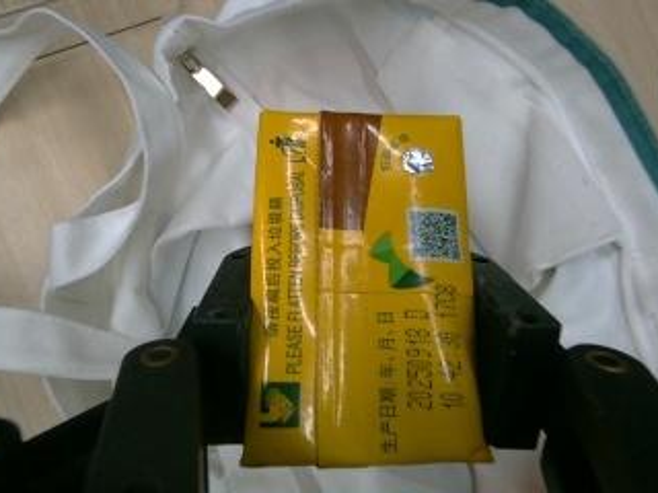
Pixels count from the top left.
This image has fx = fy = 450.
Input: Hey, how wide's the yellow carton (centimeters)? A rough figure will do. Format: JSON
Output: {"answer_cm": 4}
Input: Which is closest to the camera between the barcode and the white cloth bag? Format: JSON
Output: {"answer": "barcode"}
